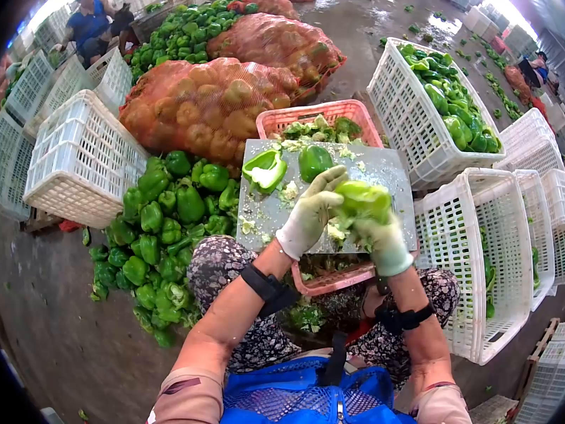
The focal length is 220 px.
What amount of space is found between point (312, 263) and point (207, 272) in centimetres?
39.0

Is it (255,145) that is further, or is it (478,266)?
(255,145)

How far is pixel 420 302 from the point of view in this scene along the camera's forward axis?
0.265 metres

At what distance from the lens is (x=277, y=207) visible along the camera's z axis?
0.516 m

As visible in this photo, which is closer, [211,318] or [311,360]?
[211,318]

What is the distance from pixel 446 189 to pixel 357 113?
374mm

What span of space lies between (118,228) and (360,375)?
0.789m

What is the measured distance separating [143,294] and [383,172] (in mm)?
863

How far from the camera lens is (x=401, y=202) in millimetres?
518

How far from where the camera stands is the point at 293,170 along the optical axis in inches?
21.25

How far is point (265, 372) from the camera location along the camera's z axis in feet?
1.065

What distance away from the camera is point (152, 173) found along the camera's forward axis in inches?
24.99

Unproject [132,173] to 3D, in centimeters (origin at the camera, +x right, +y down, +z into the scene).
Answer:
(-55.7, -13.6, 65.4)

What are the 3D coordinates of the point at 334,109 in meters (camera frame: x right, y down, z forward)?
(0.160, -0.323, 0.619)

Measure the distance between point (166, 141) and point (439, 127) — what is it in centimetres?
86.6

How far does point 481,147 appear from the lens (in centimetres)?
41.3

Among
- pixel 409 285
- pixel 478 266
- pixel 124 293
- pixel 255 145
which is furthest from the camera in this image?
pixel 124 293

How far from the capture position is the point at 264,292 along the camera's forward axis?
0.301 m

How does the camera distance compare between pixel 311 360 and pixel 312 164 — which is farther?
pixel 312 164

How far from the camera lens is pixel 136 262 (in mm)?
582

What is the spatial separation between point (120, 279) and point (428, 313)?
89.3 cm

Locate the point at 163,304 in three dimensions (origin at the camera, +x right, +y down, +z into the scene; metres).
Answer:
(-0.401, 0.310, 0.596)

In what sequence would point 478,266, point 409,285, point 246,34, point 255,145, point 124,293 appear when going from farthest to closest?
1. point 246,34
2. point 124,293
3. point 255,145
4. point 478,266
5. point 409,285
